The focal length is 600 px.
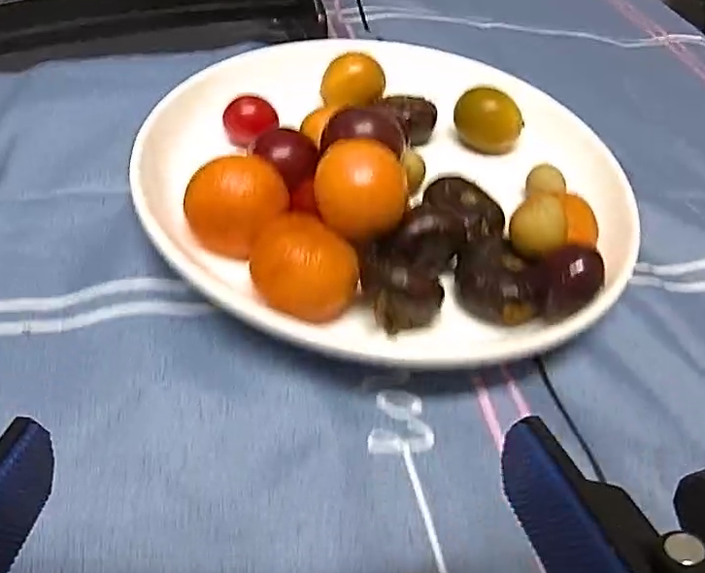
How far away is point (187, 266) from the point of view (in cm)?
22.0

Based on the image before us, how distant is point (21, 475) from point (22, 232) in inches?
8.68

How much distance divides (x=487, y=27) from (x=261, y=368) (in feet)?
1.305

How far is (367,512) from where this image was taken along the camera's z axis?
0.202 metres

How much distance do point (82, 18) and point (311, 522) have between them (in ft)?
1.188

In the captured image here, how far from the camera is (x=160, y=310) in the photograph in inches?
9.76

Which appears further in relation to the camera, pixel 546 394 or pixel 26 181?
pixel 26 181

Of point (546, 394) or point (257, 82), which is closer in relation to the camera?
point (546, 394)

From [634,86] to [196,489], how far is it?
456 mm

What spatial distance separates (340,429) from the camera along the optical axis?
22.2 cm

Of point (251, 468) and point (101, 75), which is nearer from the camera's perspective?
point (251, 468)

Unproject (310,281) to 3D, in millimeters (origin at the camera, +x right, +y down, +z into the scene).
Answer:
(-16, -2, 221)

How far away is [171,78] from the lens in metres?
0.385

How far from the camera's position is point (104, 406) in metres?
0.215

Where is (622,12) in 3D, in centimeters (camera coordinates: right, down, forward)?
(30.6, -29.3, 55.9)

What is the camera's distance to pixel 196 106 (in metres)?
0.316

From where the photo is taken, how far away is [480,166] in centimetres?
33.7
